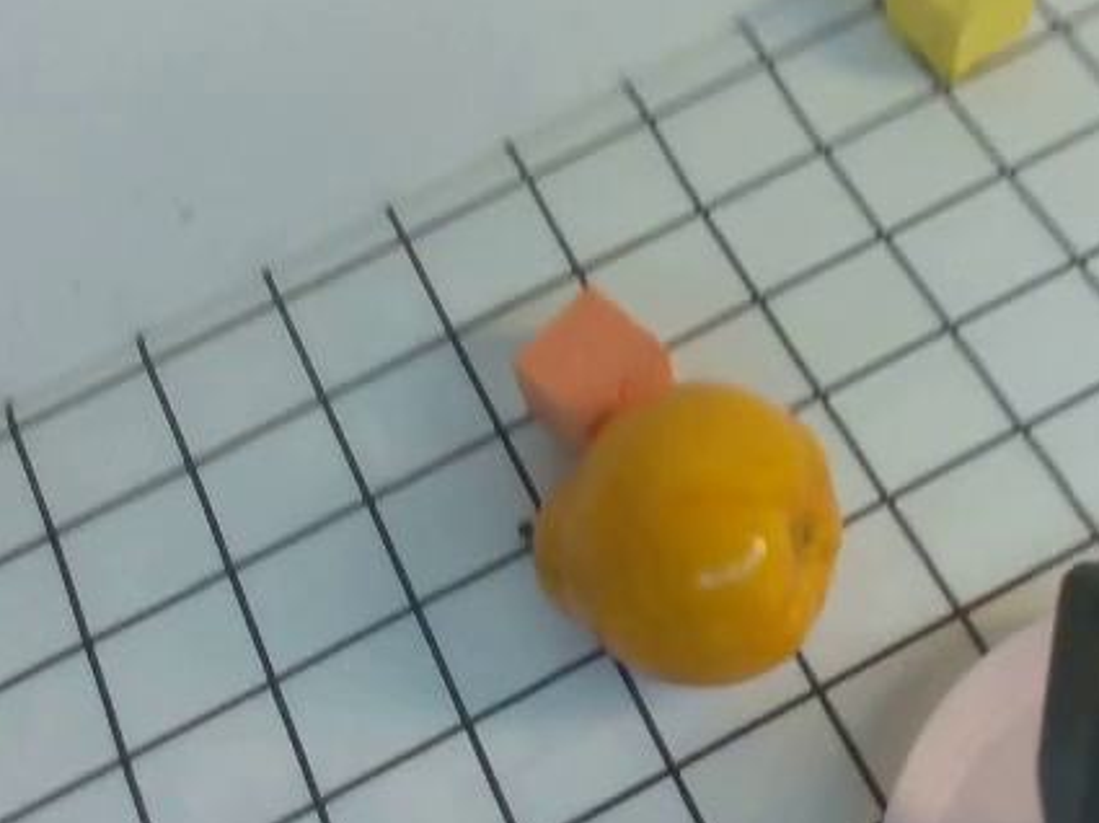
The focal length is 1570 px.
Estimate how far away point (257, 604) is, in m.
0.493
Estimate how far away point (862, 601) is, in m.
0.464
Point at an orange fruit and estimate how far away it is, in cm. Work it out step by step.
Position in the image: (689, 542)
Edge pixels: (611, 653), (792, 420)
Span in pixels = √((792 - 611)² + (653 - 420)²) = 295 px
Real span ≈ 7.9 cm
Depth = focal length × real span / span in pixels = 1570 × 7.9 / 295 = 42.0 cm
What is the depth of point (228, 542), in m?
0.504
